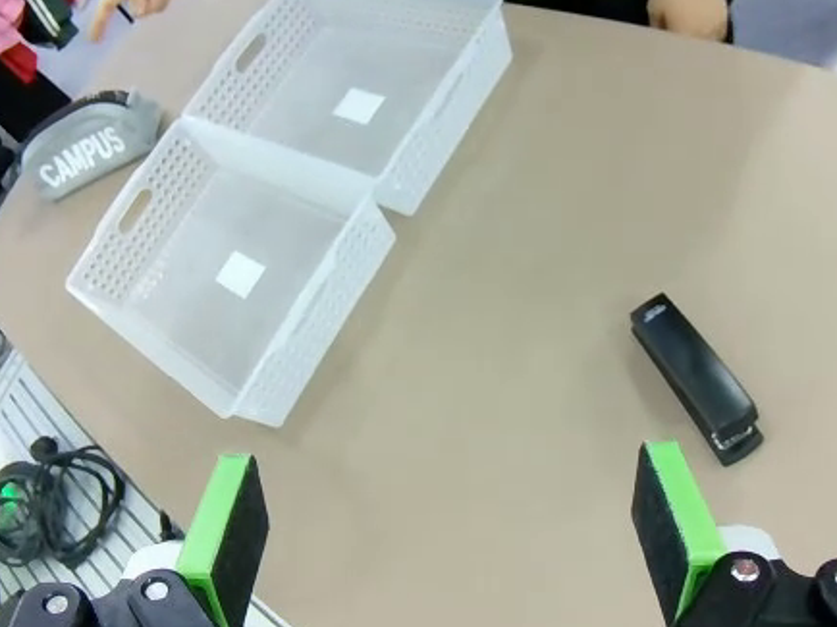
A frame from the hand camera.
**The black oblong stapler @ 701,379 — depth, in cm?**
40.2cm.

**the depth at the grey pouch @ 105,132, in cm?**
78.8cm.

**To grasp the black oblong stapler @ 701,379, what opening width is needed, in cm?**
3.4cm.

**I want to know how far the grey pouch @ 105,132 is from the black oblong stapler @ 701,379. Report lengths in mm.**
728mm.

